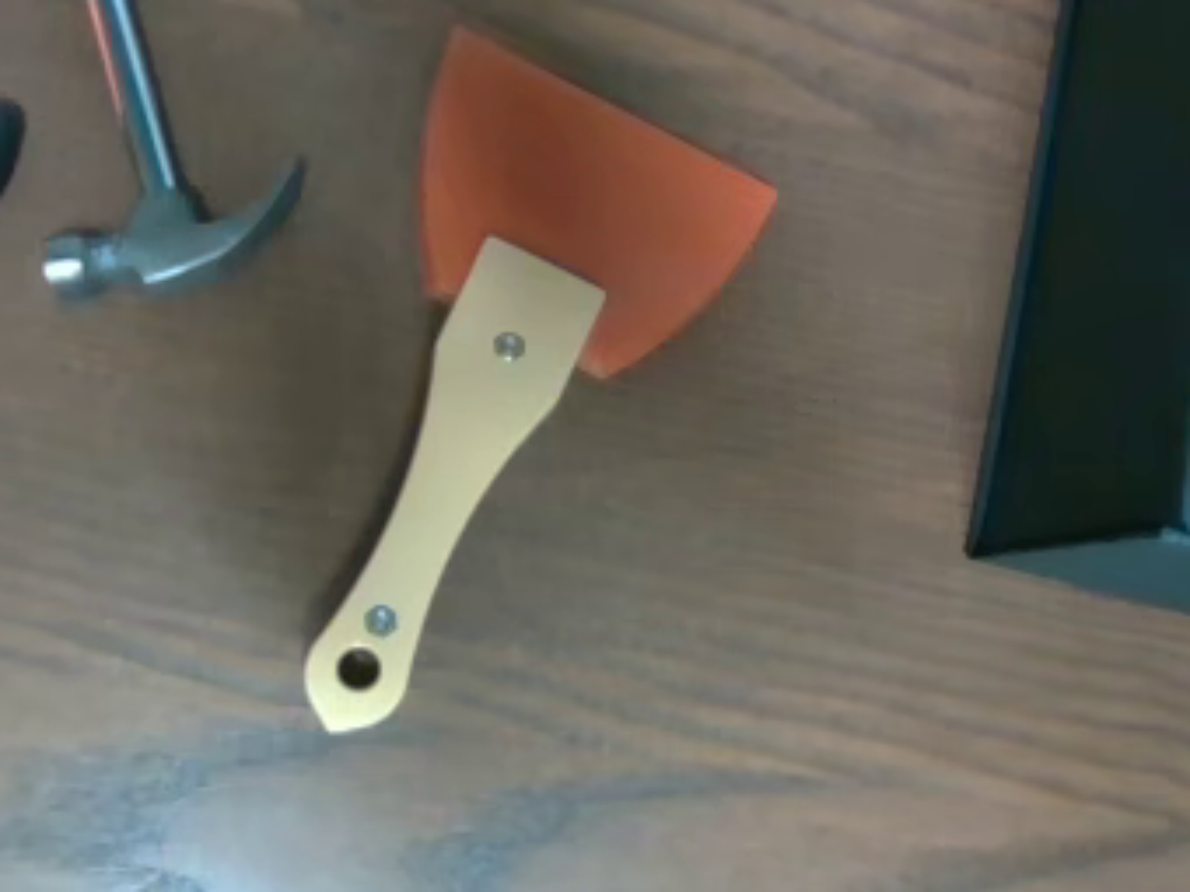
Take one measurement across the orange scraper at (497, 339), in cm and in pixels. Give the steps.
Real span ≈ 17.4 cm
Opposite edges: (311, 699), (618, 109)
Span in the image = √((618 − 311)² + (699 − 109)²) = 665 px
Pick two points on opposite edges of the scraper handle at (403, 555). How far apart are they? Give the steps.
Real span ≈ 12.5 cm
Opposite edges: (322, 719), (548, 268)
Span in the image = √((548 − 322)² + (719 − 268)²) = 504 px
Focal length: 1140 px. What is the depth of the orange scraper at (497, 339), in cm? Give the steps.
Distance = focal length × real span / span in the image = 1140 × 17.4 / 665 = 29.8 cm
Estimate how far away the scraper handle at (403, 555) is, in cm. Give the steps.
Distance = focal length × real span / span in the image = 1140 × 12.5 / 504 = 28.3 cm
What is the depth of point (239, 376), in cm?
29.0
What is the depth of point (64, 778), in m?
0.277
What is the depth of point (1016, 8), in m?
0.326
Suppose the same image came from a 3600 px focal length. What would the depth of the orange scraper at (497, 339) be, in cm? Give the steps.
Distance = focal length × real span / span in the image = 3600 × 17.4 / 665 = 94.2 cm
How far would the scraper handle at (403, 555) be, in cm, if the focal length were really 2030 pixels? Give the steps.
Distance = focal length × real span / span in the image = 2030 × 12.5 / 504 = 50.3 cm
